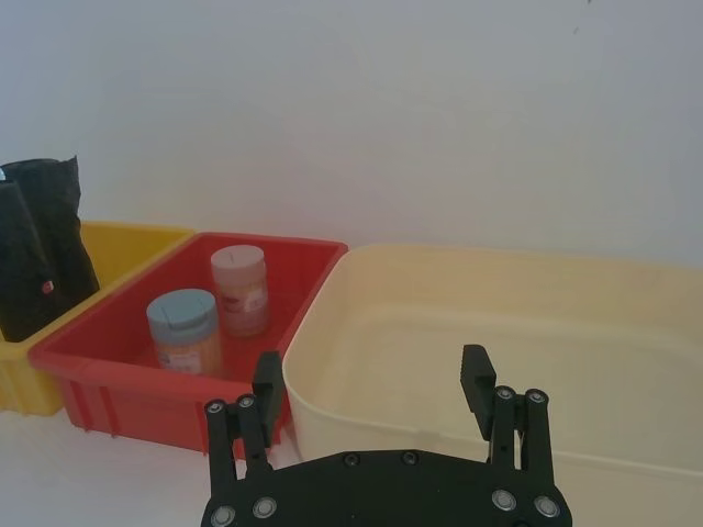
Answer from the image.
What's the distance to the point at (497,224) from the camera position?
Answer: 0.502m.
What's the z-distance of the point at (285,92) from the camera?
Answer: 0.493m.
What's the camera depth reading for the point at (189,457)?
Answer: 0.301m.
Distance of the point at (22,471) from camera < 0.68m? Reply YES or NO.
Answer: YES.
Which is the far one, the point at (487,340) or the point at (316,176)?
Answer: The point at (316,176).
Could you tell me how far apart the point at (487,340) and the point at (22,471) really are?
Answer: 0.386m.
Report the point-to-point distance between the point at (316,176) and the point at (271,321).
Answer: 0.186m.
Tell me how far into the scene the point at (271,321) sits, measured from the camera.
Answer: 0.450m.
